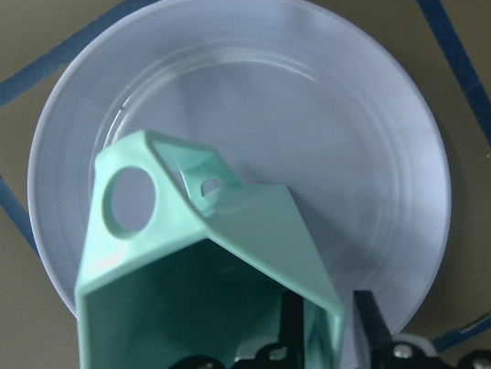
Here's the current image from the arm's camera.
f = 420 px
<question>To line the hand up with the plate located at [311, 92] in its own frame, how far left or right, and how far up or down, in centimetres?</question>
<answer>left: 0.5, up: 8.8</answer>
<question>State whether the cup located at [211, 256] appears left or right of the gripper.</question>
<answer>left</answer>
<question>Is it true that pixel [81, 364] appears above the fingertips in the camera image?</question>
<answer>no</answer>
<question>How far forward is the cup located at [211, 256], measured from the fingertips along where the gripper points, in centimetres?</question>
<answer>6.2</answer>
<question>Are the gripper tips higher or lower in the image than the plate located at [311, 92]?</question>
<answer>lower</answer>
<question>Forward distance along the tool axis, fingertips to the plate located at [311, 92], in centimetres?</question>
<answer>6.0</answer>
